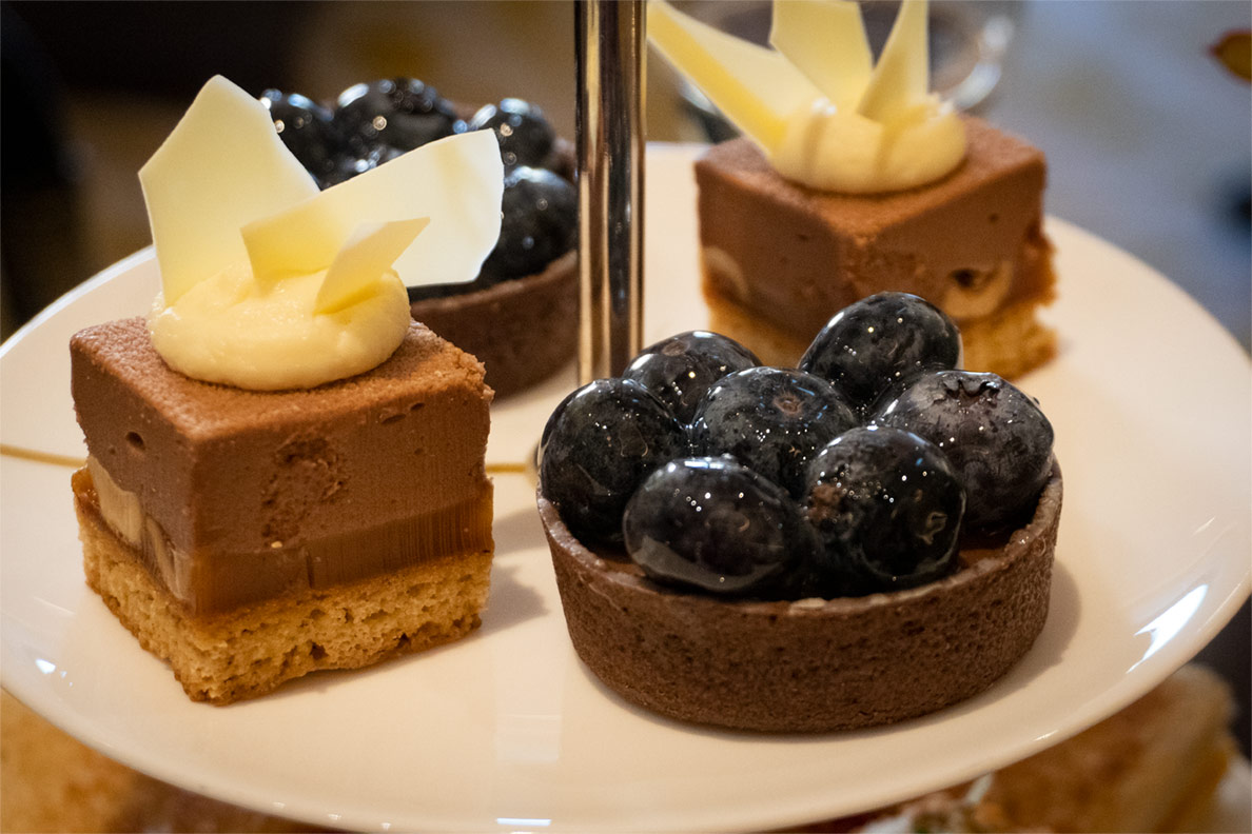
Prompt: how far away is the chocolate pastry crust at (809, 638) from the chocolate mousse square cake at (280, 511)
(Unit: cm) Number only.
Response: 5

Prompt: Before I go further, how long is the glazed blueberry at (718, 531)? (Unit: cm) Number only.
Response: 2

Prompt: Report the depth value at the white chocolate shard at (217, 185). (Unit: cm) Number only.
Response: 21

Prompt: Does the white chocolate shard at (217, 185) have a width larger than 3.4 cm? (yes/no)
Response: No.

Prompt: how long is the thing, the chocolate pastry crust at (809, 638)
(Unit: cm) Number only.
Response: 4

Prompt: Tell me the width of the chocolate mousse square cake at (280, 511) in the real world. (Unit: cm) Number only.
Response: 3

